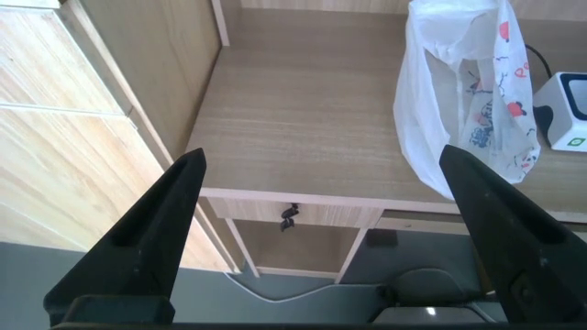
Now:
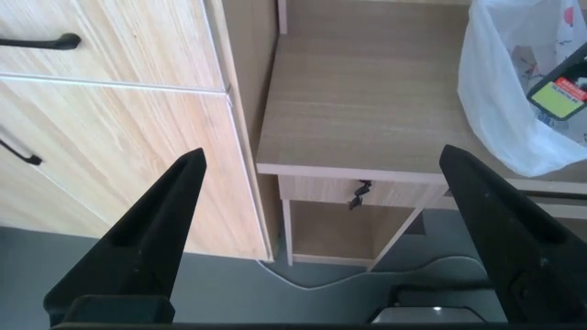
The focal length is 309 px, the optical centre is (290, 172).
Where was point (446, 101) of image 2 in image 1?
[383, 118]
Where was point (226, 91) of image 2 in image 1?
[125, 114]
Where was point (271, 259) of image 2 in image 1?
[236, 271]
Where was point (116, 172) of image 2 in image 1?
[50, 189]
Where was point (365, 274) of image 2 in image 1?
[334, 286]
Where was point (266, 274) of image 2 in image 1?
[233, 286]
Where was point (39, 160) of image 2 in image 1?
out of view
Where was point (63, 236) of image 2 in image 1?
[30, 246]
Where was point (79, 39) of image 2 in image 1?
out of view
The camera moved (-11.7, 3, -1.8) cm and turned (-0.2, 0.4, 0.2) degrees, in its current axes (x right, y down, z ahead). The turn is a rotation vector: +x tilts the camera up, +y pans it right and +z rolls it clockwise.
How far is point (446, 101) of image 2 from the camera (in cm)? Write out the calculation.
In image 1: (383, 118)
Lens distortion: small
With the camera's turn undone = (383, 118) rotated by (0.2, -0.4, -0.2) degrees = (381, 117)
Parallax in x = 381 − 446 = -65 px
Pixels from centre = 381 − 290 = 91 px
Depth = (focal length × move right − pixels from centre × move ahead) ÷ parallax = (309 × (-11.7) − 91 × (-1.8)) ÷ (-65) = (-3615.3 − (-163.8)) ÷ (-65) = -3451.5 ÷ (-65) = 53.1 cm
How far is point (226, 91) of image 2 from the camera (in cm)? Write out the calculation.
In image 1: (125, 114)
Lens distortion: small
With the camera's turn undone = (125, 114) rotated by (0.2, -0.4, -0.2) degrees = (122, 113)
Parallax in x = 122 − 226 = -104 px
Pixels from centre = 122 − 290 = -168 px
Depth = (focal length × move right − pixels from centre × move ahead) ÷ parallax = (309 × (-11.7) − (-168) × (-1.8)) ÷ (-104) = (-3615.3 − 302.4) ÷ (-104) = -3917.7 ÷ (-104) = 37.7 cm
